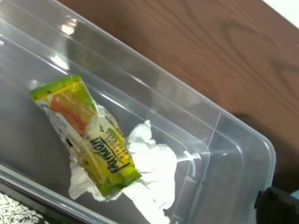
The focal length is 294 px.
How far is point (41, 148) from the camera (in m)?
0.30
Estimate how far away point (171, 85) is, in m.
0.27
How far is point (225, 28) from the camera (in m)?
0.45
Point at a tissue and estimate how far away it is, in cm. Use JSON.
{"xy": [150, 173], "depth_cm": 30.1}
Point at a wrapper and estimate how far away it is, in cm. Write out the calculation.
Pixel: (88, 136)
Edges: (55, 81), (126, 186)
Apparent size = sqrt((126 - 55)**2 + (186 - 81)**2) = 127 px
True size ~ 12.8 cm
Depth = focal length * true size / apparent size = 294 * 12.8 / 127 = 29.6 cm
